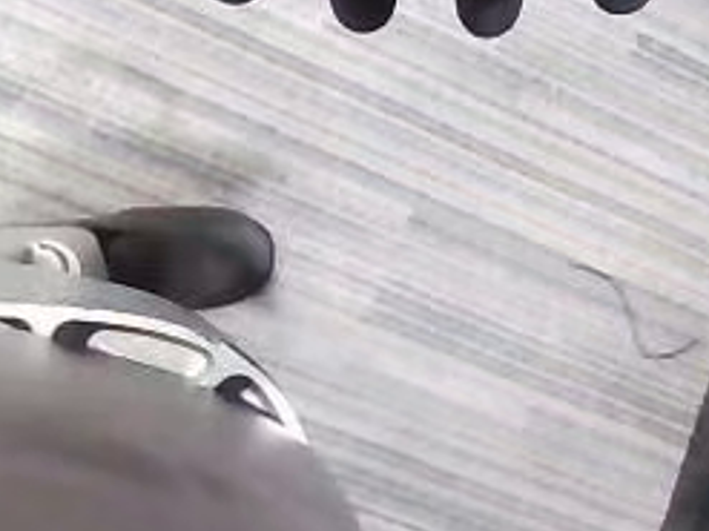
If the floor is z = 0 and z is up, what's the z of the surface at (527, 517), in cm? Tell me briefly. The surface at (527, 517) is 0.0 cm above the floor.
